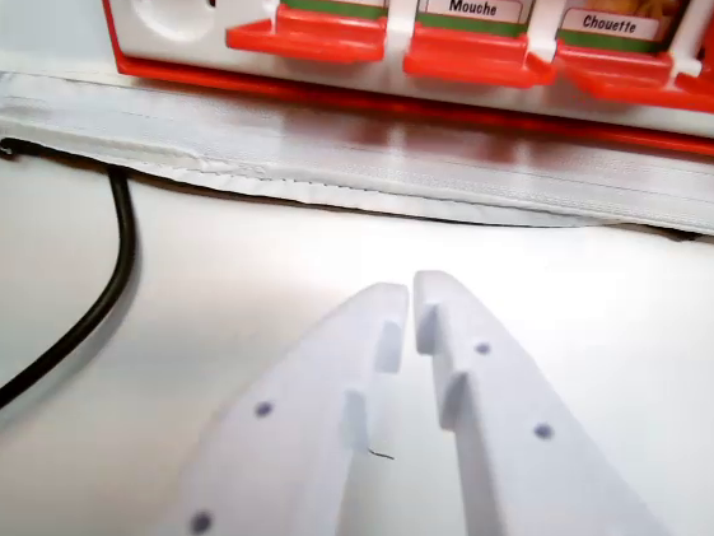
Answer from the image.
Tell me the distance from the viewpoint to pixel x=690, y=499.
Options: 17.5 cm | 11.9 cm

11.9 cm

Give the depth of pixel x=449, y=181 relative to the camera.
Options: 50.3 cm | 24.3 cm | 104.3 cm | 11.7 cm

11.7 cm

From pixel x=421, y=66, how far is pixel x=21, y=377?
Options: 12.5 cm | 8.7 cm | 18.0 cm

12.5 cm

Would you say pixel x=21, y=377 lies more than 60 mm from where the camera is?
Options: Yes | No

Yes

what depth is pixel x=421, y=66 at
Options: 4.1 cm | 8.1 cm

8.1 cm

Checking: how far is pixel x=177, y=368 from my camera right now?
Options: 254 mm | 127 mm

127 mm

